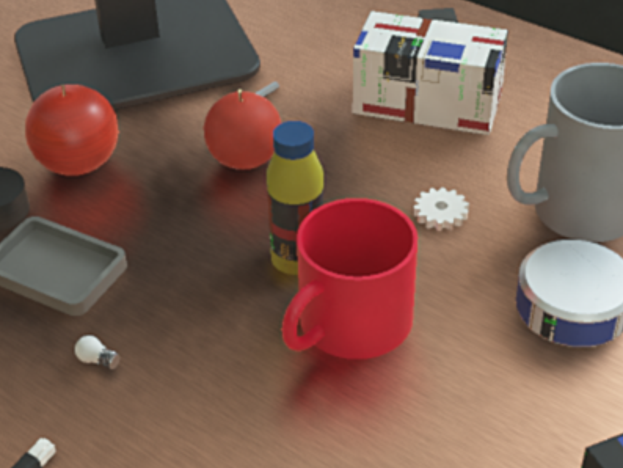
Q: what's the real distance the surface at column 319, row 292 to the surface at column 198, row 11
A: 18.8 in.
Q: If you stretched a string from the surface at column 245, row 201 straight to the surface at column 187, row 181, how long would it be?
A: 2.3 in.
Q: Find the distance between the surface at column 245, row 201 and the camera.
A: 38.7 in.
